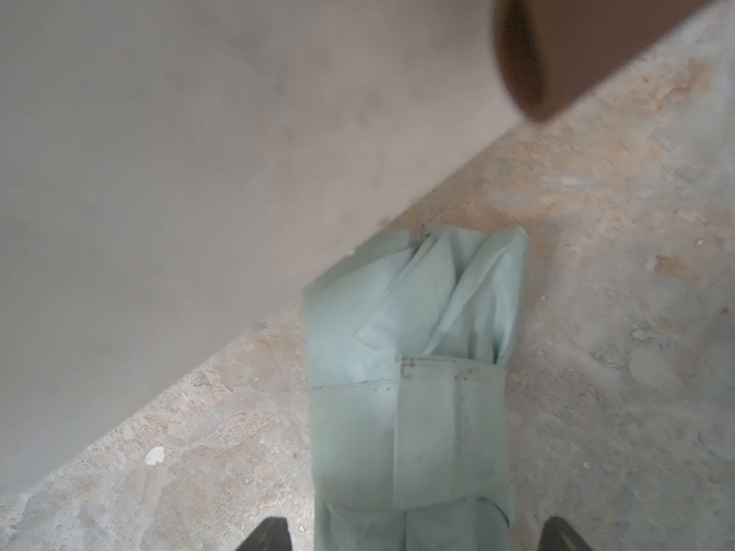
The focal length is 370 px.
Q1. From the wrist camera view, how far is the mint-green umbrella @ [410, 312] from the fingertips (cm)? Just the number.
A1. 5.3

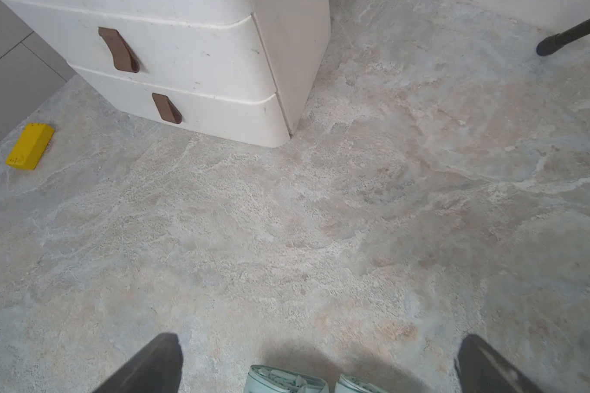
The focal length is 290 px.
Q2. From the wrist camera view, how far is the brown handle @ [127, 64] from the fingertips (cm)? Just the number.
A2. 29.0

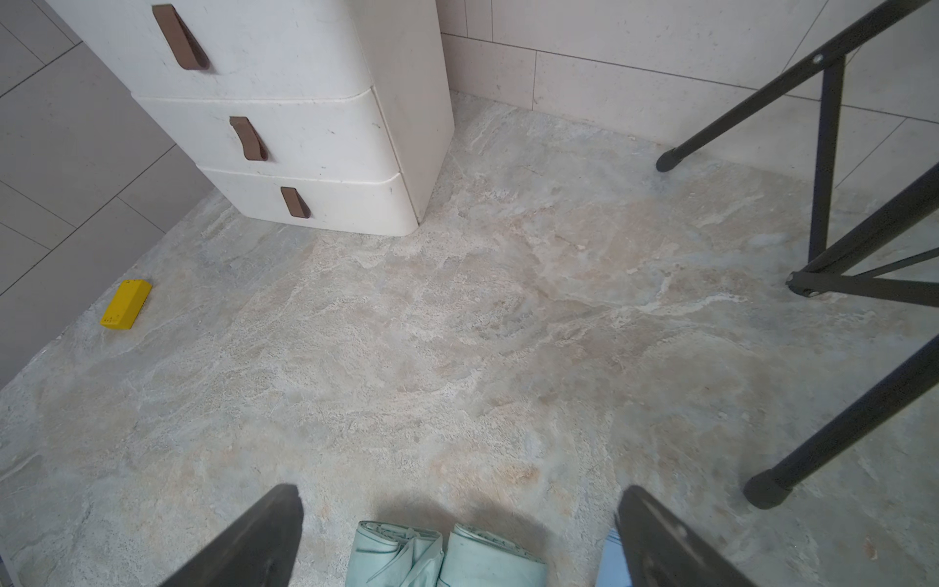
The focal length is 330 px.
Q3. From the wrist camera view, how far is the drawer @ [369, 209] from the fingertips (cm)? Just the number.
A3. 33.7

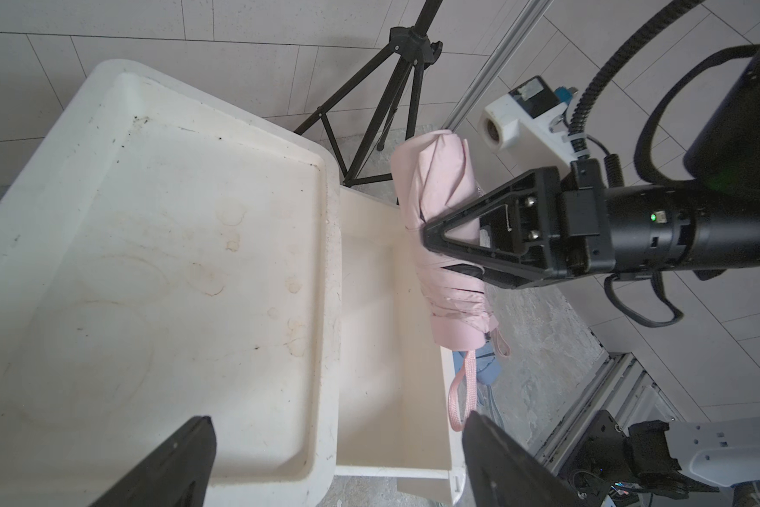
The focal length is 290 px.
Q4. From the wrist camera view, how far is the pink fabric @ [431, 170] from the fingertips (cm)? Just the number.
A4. 16.9

